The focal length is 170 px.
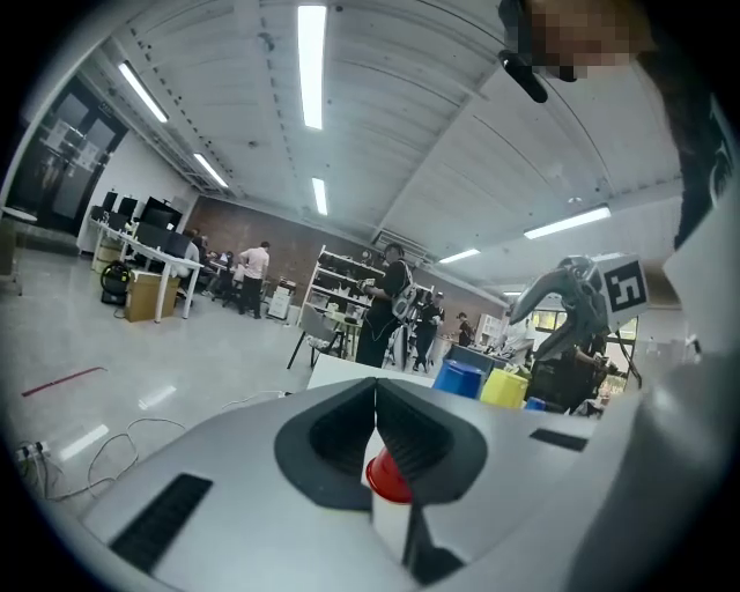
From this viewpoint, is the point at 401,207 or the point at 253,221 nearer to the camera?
the point at 401,207

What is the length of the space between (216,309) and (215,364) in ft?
6.35

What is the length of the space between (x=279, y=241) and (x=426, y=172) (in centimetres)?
370.4

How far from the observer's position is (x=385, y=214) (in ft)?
11.18

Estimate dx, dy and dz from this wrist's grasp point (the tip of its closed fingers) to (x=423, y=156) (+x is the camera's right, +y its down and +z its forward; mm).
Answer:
(620, -1746, 1653)

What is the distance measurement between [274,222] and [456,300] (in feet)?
17.26

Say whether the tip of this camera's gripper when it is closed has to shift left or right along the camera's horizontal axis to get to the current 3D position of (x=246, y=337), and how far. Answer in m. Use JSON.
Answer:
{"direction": "left", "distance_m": 1.749}

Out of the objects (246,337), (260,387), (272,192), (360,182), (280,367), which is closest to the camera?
(260,387)

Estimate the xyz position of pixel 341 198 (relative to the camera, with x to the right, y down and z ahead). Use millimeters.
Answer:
(-618, -1957, 3242)

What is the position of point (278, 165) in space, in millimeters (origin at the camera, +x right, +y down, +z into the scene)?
(-1715, -2356, 2529)

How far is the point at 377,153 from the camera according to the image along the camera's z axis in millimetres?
1916

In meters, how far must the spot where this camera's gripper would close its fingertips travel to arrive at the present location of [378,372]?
0.44

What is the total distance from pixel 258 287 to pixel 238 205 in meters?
2.80

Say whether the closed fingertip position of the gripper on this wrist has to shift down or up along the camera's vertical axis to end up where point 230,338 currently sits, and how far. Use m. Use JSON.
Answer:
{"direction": "down", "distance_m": 0.496}

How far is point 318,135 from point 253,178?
2.34m

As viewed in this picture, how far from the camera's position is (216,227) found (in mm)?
3593

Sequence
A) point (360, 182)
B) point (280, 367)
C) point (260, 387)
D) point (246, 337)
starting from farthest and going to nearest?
1. point (360, 182)
2. point (246, 337)
3. point (280, 367)
4. point (260, 387)

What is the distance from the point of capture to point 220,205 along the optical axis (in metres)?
3.59

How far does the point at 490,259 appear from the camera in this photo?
357.7cm

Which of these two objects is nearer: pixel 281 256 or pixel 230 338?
pixel 230 338

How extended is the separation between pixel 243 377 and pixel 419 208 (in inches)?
133.75

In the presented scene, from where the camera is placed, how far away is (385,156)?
1.94 m

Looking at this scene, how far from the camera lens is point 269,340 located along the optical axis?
7.586ft

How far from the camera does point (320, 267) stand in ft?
12.67

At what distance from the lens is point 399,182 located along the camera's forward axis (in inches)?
92.83

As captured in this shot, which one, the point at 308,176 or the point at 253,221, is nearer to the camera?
the point at 308,176

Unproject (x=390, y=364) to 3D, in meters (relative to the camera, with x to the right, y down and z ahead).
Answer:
(0.335, 1.308, 3.127)
